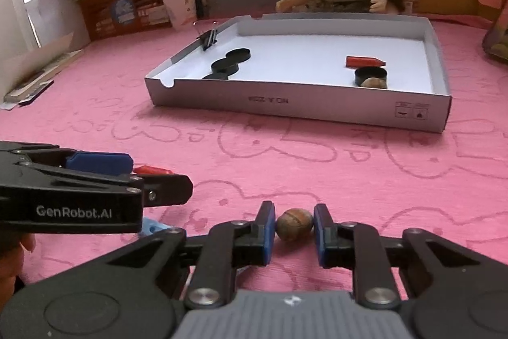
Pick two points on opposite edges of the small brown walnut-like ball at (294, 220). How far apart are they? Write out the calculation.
Actual span ≈ 1.7 cm
Opposite edges: (294, 208), (294, 240)
Apparent span = 240 − 208 = 32 px
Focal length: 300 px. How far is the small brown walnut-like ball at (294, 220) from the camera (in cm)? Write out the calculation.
Depth = focal length × actual span / apparent span = 300 × 1.7 / 32 = 15.9 cm
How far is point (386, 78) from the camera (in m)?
0.289
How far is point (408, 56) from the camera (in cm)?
35.0
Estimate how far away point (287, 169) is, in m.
0.217
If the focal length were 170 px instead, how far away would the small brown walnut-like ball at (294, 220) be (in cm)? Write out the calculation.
Depth = focal length × actual span / apparent span = 170 × 1.7 / 32 = 9.0 cm
